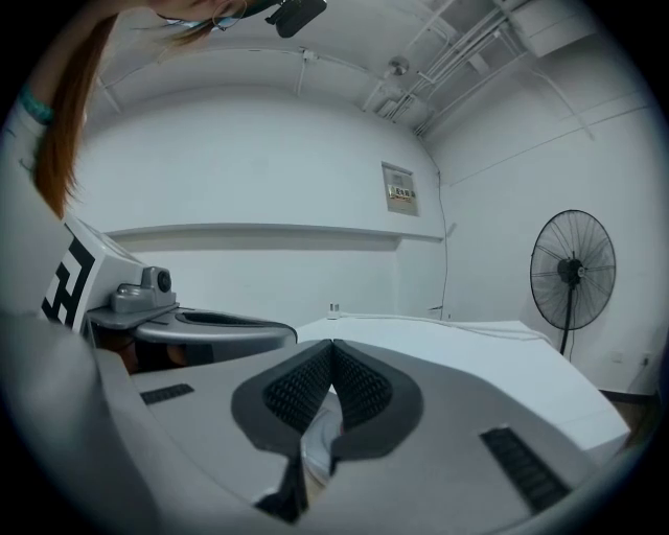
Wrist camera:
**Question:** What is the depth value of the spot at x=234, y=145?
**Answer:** The spot at x=234, y=145 is at a depth of 0.93 m.

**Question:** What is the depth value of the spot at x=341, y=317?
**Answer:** The spot at x=341, y=317 is at a depth of 0.39 m.

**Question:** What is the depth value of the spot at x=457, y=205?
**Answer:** The spot at x=457, y=205 is at a depth of 1.48 m.

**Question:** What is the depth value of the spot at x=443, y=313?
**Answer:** The spot at x=443, y=313 is at a depth of 1.57 m.

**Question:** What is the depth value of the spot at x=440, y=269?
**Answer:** The spot at x=440, y=269 is at a depth of 1.60 m.

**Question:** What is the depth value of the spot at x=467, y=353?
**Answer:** The spot at x=467, y=353 is at a depth of 0.16 m.

